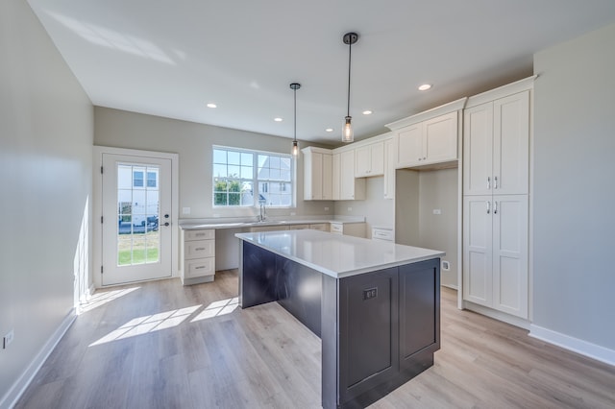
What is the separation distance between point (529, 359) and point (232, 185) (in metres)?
4.57

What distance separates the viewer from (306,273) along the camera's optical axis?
97.3 inches

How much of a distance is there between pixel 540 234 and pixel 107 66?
14.9 feet

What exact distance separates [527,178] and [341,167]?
326cm

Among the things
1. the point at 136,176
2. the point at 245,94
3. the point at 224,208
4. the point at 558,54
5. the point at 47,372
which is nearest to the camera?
the point at 47,372

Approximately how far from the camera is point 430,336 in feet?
6.28

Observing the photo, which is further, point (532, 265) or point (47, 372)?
point (532, 265)

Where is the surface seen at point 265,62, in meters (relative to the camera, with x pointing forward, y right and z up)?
(2.53, -0.42, 1.41)

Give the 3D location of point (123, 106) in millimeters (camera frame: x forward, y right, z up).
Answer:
(3670, -2659, 1423)

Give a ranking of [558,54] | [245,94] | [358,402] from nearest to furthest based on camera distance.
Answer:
1. [358,402]
2. [558,54]
3. [245,94]

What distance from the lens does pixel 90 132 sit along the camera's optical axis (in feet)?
11.4

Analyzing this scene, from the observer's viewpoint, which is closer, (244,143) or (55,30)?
(55,30)

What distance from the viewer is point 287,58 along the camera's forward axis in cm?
245

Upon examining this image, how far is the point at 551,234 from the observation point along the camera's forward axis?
2.29m

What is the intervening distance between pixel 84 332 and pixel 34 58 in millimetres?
2398

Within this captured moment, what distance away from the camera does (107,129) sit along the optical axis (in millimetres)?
3732

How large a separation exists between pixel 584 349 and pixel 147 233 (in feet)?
17.1

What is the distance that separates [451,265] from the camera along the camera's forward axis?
370 centimetres

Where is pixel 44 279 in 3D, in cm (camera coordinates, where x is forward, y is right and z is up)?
(206, -213, -61)

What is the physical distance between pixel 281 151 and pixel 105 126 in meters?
2.88

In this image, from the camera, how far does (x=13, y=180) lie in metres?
1.63

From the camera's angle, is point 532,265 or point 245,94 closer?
point 532,265

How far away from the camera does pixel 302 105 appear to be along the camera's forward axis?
11.8ft
